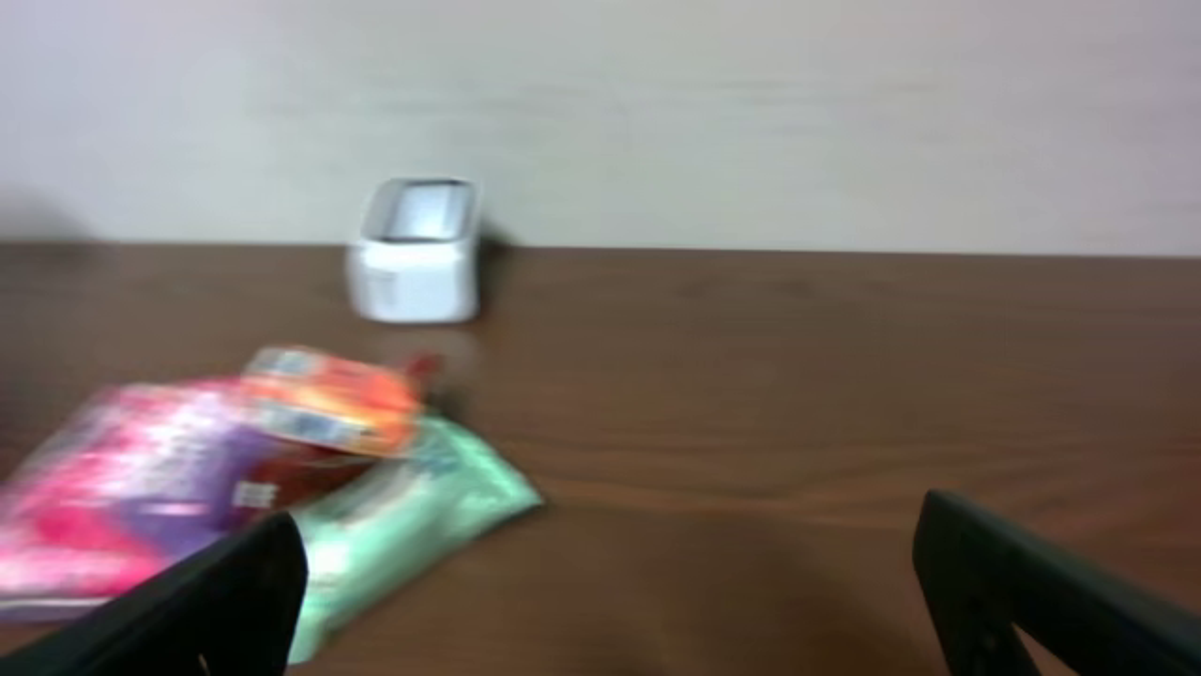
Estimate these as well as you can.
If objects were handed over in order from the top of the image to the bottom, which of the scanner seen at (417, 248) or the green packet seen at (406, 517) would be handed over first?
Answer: The scanner.
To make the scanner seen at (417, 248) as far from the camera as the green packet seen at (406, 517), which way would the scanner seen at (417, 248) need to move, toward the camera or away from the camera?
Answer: Toward the camera.
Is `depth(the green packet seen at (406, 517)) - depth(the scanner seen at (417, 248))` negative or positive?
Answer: Negative.
